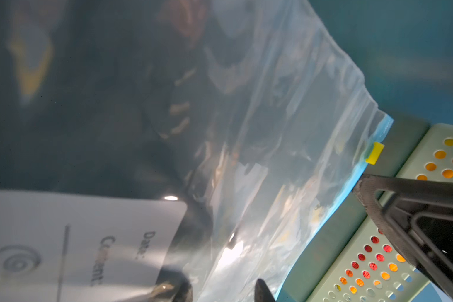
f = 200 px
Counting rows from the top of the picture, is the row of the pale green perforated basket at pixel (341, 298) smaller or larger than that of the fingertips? larger
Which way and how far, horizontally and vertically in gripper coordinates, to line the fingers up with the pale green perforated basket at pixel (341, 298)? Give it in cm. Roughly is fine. right by 17 centimeters; down by 19 centimeters
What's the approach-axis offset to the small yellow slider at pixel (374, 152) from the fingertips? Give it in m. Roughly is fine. approx. 0.05 meters
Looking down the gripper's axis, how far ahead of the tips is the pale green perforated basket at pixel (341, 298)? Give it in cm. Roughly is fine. approx. 11 centimeters
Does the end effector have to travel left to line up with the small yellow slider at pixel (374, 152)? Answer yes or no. no
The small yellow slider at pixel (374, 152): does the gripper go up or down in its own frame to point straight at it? up
